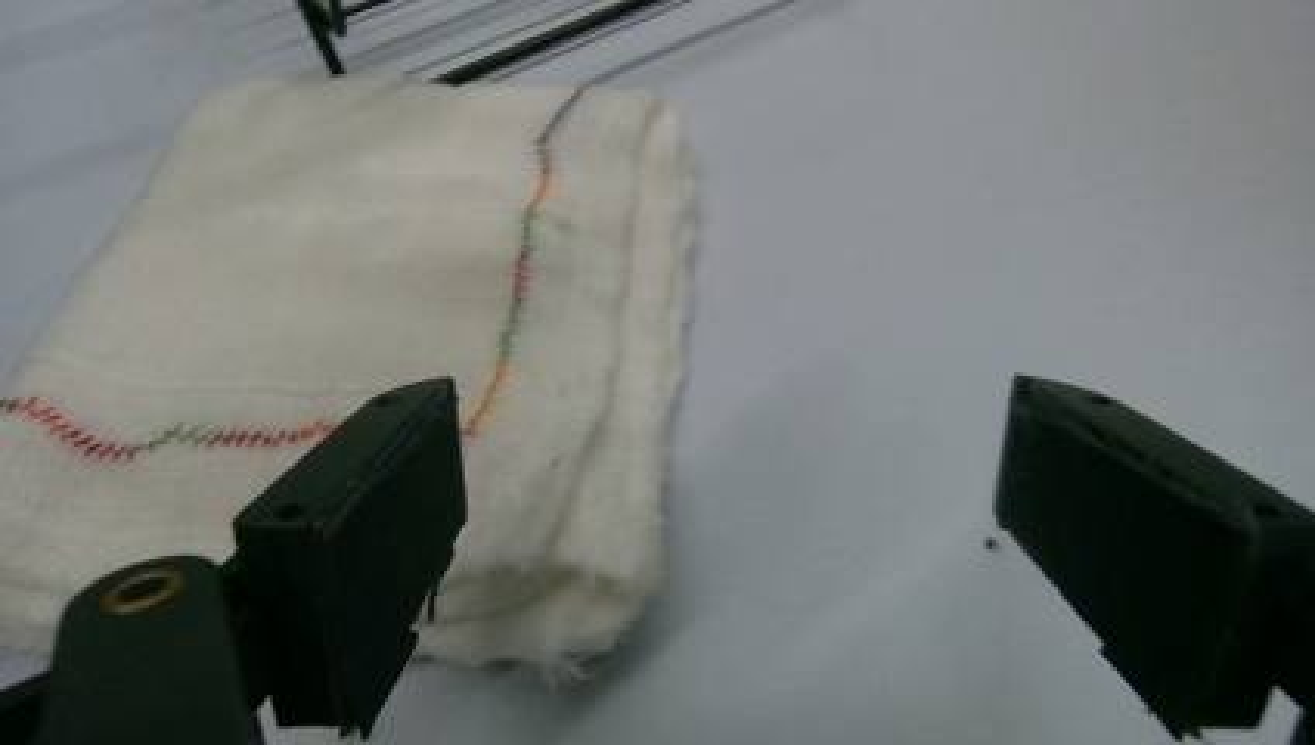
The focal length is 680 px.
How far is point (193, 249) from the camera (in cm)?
17.4
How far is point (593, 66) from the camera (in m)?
0.223
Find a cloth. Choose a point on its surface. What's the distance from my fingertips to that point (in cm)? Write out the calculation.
Where the fingertips would meet: pixel (715, 417), depth ≈ 11.4 cm
Cloth: pixel (386, 234), depth ≈ 16.7 cm
Forward = object depth - fingertip depth = 16.7 - 11.4 = 5.3 cm
Right of the fingertips ≈ -7.7 cm
Down from the fingertips ≈ -4.2 cm
Total distance = sqrt(forward^2 + right^2 + down^2) = sqrt(5.3^2 + (-7.7)^2 + (-4.2)^2) = 10.2 cm
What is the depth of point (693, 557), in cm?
14.3
